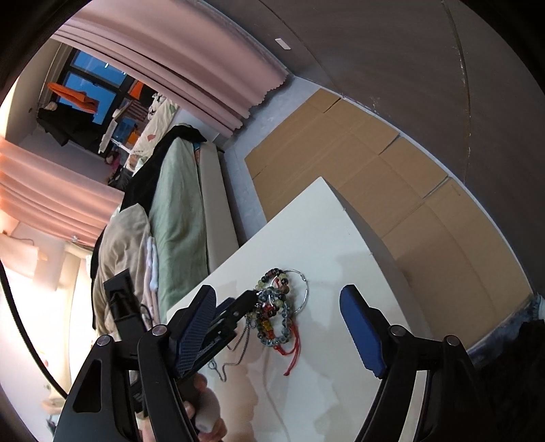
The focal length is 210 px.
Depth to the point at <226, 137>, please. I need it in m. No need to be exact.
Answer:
1.4
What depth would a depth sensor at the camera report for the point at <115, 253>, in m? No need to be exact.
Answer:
0.6
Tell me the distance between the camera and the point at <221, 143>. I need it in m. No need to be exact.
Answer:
1.6
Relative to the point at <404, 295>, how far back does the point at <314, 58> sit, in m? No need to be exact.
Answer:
0.5
